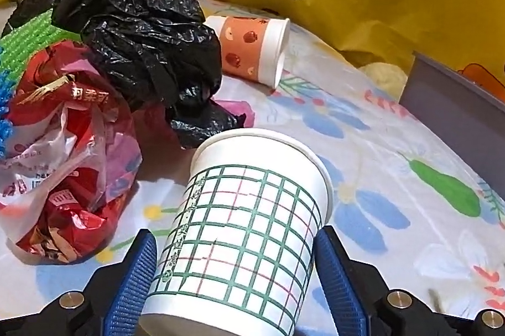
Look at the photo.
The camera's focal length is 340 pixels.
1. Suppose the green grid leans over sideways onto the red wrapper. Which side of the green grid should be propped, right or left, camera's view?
Left
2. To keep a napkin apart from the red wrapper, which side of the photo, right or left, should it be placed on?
Right
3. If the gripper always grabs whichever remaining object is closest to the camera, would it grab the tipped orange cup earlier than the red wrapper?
No
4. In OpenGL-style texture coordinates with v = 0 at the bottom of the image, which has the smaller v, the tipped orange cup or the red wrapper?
The red wrapper
